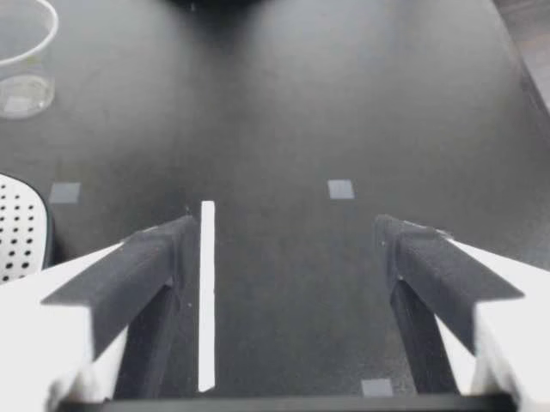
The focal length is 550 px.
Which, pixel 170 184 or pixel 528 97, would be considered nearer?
pixel 170 184

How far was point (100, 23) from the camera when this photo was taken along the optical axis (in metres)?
0.54

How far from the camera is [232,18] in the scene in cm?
55.8

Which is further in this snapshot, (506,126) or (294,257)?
(506,126)

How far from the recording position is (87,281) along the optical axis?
0.08 m

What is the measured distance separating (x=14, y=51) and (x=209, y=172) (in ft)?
0.73

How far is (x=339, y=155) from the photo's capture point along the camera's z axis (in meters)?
0.46

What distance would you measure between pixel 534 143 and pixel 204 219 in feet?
0.99

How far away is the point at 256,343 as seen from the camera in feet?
1.18

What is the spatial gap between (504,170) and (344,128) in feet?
0.46

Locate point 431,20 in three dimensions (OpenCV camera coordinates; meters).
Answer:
(0.150, -0.198, 0.589)

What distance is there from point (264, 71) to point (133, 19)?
146 millimetres

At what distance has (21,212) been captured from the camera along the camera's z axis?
0.36m

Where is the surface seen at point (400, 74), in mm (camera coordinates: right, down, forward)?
(105, -126, 532)

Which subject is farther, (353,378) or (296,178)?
(296,178)

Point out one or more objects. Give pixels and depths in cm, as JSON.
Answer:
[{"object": "cup", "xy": [21, 60], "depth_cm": 39.8}]

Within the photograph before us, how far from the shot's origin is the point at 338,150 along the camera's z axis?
0.47m

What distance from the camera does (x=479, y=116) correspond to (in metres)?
0.51
